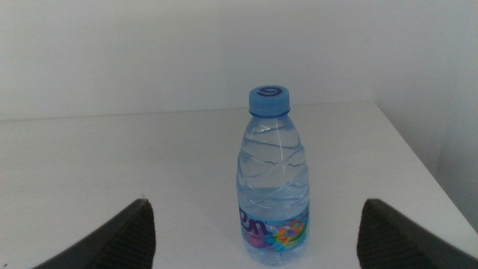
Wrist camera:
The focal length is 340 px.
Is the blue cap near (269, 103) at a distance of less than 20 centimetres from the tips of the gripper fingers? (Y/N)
Y.
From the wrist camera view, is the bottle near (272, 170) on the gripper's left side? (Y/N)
N.
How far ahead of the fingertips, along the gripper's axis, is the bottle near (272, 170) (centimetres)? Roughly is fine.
Around 14 centimetres.
